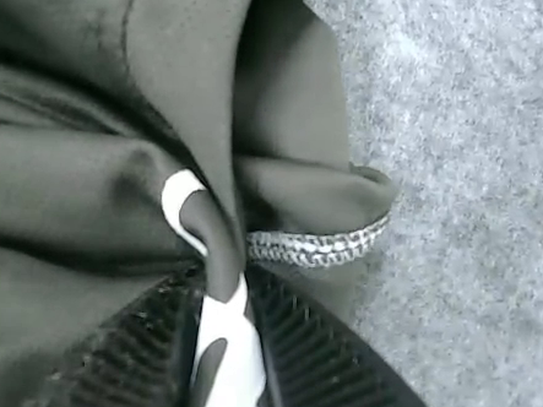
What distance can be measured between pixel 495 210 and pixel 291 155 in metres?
0.067

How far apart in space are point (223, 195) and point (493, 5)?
0.349ft

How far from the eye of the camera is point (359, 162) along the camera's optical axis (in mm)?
159

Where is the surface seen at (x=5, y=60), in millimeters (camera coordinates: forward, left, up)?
(142, 68, 36)

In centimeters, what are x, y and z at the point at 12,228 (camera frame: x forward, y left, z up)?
(13.4, 6.2, -0.6)

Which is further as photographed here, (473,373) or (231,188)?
(473,373)

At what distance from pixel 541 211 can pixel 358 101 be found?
0.065 m

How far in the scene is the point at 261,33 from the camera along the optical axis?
0.491ft

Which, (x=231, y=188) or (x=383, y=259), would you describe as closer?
(x=231, y=188)

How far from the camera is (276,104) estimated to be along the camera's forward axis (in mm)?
146

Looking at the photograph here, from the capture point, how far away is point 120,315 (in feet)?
0.357

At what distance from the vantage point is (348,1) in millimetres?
162

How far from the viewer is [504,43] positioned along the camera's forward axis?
0.170m

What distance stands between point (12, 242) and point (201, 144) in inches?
2.09

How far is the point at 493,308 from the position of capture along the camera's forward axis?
163 millimetres

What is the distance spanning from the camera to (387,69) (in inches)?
6.40

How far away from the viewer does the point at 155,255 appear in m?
0.140

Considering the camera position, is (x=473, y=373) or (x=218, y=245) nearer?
(x=218, y=245)

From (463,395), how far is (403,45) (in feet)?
0.335

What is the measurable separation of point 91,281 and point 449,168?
4.13 inches

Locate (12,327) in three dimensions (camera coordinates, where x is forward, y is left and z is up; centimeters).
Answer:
(13.1, 6.1, -2.9)
